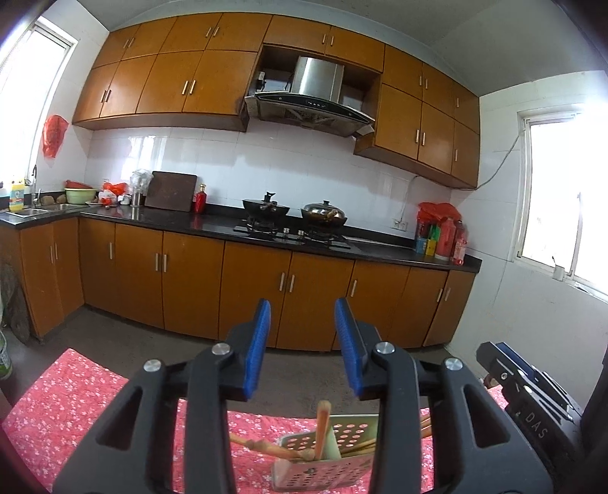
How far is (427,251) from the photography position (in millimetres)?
1724

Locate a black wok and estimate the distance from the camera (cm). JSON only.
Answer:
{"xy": [265, 207], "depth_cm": 129.1}

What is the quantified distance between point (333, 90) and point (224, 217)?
1.16 metres

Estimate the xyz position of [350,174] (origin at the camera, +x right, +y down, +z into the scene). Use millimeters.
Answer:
(366, -575, 1735)

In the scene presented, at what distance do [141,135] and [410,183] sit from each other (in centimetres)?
233.1

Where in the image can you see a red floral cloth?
(76, 395)

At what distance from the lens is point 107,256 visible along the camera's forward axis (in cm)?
106.8

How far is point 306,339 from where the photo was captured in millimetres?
1374

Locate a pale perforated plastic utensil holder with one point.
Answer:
(330,467)

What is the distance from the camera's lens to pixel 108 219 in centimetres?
102.3

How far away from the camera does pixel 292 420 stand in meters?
0.33

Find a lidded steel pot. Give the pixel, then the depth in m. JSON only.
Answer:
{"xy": [324, 214], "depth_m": 1.404}

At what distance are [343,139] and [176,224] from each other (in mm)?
1348

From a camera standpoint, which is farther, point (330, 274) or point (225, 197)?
point (225, 197)

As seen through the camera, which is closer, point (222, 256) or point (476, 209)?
point (222, 256)

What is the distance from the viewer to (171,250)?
1.13 m

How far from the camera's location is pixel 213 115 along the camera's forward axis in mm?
1215

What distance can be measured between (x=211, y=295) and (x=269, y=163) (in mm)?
1012

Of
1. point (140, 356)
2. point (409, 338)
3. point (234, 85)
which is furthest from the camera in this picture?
point (409, 338)

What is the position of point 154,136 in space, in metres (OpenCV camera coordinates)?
(-1.197, -0.896, 1.442)

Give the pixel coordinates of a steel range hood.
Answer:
(315, 95)

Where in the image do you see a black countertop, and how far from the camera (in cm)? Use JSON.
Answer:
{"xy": [189, 222], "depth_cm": 125.3}

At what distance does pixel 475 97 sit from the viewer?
1.37 meters
